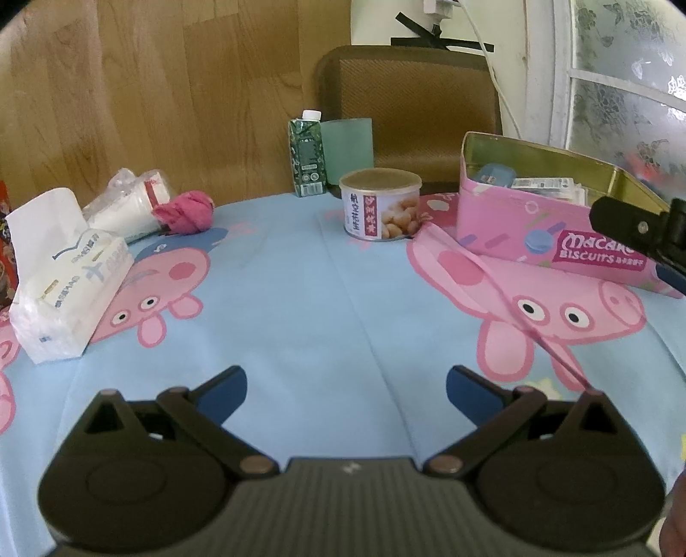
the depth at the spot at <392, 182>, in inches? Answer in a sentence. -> The spot at <392, 182> is at a depth of 11.7 inches.
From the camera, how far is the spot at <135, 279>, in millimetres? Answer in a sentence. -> The estimated depth of the spot at <135, 279> from the camera is 271 millimetres.
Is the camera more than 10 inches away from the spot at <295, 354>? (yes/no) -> no
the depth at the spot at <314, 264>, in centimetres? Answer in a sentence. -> The spot at <314, 264> sits 27.7 centimetres from the camera.
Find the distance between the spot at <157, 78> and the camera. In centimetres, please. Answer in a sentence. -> The spot at <157, 78> lies at roughly 33.6 centimetres from the camera.
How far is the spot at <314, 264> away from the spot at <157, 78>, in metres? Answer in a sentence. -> The distance from the spot at <314, 264> to the spot at <157, 78> is 0.408 metres.
